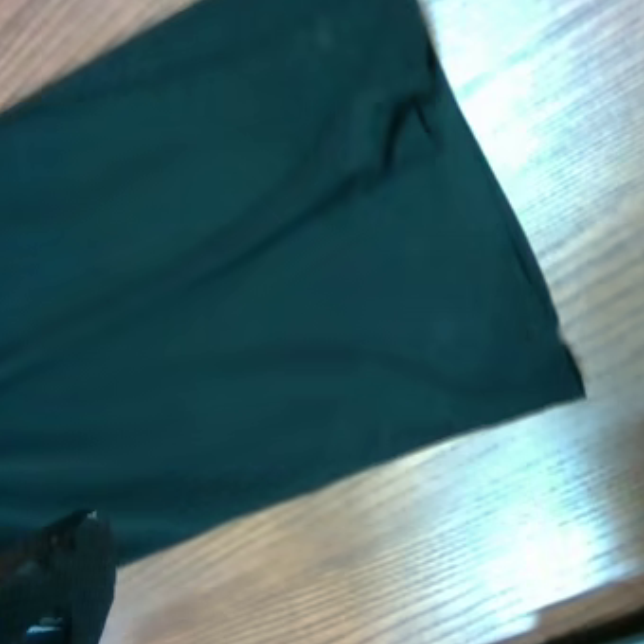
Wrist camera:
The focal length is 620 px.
1. What's the approach-axis offset to the dark fabric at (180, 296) from the fingertips? Tell me briefly.
26.2 centimetres.
2. lateral delta fingertips to the dark fabric
Tell me briefly.
About 13.1 centimetres left.
